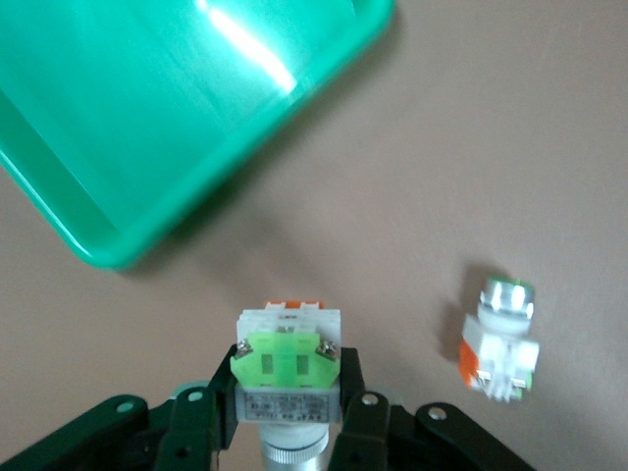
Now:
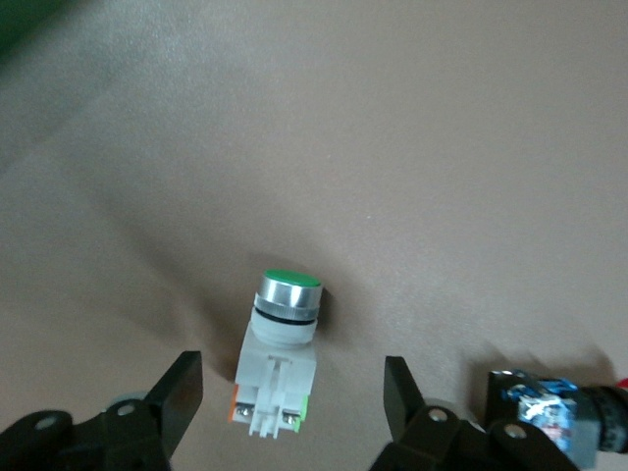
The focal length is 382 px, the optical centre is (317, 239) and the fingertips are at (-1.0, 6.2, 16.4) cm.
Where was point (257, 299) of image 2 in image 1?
[483, 296]
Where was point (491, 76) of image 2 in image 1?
out of view
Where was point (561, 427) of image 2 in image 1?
out of view
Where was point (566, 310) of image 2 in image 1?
out of view
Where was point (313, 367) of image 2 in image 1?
[536, 350]
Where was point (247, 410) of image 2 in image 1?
[485, 378]
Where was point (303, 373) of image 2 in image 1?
[528, 354]
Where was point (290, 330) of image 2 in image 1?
[513, 320]
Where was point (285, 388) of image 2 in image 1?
[515, 364]
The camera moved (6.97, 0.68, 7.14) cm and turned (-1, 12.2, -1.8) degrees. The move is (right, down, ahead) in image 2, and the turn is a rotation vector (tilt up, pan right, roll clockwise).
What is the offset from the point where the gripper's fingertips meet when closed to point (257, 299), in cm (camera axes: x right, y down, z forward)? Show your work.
Same point in image 1: (483, 296)
Lens distortion: small
Without the rotation = (483, 296) rotated by (1, -12.2, 1.8) degrees = (391, 289)
Parallax in x = 391 - 257 = 134 px
Pixels from centre = 391 - 317 = 74 px
Depth = (focal length × move right - pixels from centre × move ahead) / parallax = (382 × 6.97 - 74 × 7.14) / 134 = (2662.54 - 528.36) / 134 = 2134.18 / 134 = 15.9 cm
Right of the camera = (x - centre x) × depth / focal length = (257 - 317) × 15.9 / 382 = -2.5 cm
Down from the camera = (y - centre y) × depth / focal length = (299 - 239) × 15.9 / 382 = 2.5 cm
From the fingertips = (right, down, depth) - fingertips = (-2.5, 2.5, 15.9) - (-1.0, 6.2, 16.4) = (-1.5, -3.7, -0.5) cm
Between the fingers? no
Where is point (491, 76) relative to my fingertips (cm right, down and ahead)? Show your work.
Same point in image 1: out of view, so can't triangulate
Depth ≈ 17.6 cm
Right of the camera = (x - centre x) × depth / focal length = (491 - 317) × 17.6 / 382 = 8.0 cm
Down from the camera = (y - centre y) × depth / focal length = (76 - 239) × 17.6 / 382 = -7.5 cm
From the fingertips = (right, down, depth) - fingertips = (8.0, -7.5, 17.6) - (-1.0, 6.2, 16.4) = (9.0, -13.7, 1.2) cm
Between the fingers? no
